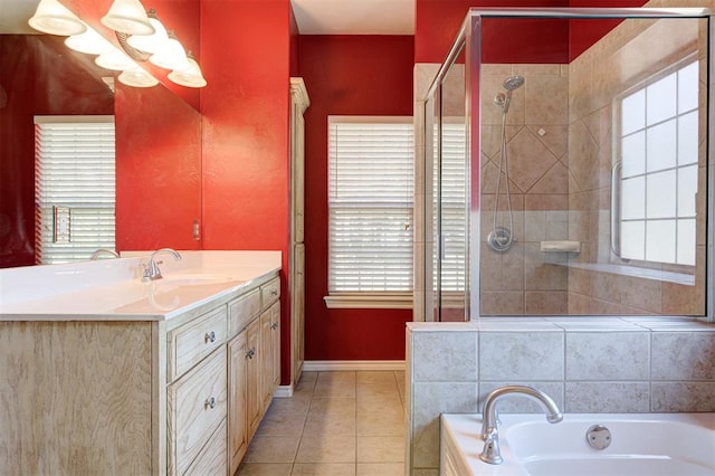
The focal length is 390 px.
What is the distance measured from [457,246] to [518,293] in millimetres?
474

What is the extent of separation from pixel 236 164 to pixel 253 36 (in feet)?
2.89

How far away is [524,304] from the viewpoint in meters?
1.90

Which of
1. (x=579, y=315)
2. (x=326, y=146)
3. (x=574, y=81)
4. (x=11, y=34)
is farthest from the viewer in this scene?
(x=326, y=146)

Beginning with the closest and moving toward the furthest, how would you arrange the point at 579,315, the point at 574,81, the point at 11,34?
the point at 11,34
the point at 579,315
the point at 574,81

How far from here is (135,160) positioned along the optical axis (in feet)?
6.42

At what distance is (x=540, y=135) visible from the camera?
2.35 meters

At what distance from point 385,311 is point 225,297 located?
178cm

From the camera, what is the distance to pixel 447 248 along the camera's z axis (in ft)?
7.02

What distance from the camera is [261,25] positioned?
2.63 m

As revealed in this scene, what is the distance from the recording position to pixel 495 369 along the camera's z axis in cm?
134

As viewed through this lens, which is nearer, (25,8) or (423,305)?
(25,8)

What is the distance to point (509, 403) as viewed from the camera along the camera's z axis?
4.37ft

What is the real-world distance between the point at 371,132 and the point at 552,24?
1.42 metres

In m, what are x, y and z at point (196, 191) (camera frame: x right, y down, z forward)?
(-1.07, -0.31, 2.56)

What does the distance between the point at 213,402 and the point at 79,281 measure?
73 cm

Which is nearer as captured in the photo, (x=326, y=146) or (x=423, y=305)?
(x=423, y=305)

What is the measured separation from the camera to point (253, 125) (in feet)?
8.61

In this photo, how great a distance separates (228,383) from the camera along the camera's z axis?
1.60 metres

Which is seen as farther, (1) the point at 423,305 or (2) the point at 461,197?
(1) the point at 423,305

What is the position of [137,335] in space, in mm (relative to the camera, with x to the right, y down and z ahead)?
(-613, 273, 1077)

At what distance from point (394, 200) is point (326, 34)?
4.72ft

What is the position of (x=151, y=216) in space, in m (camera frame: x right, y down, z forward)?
(-1.12, -0.12, 2.10)
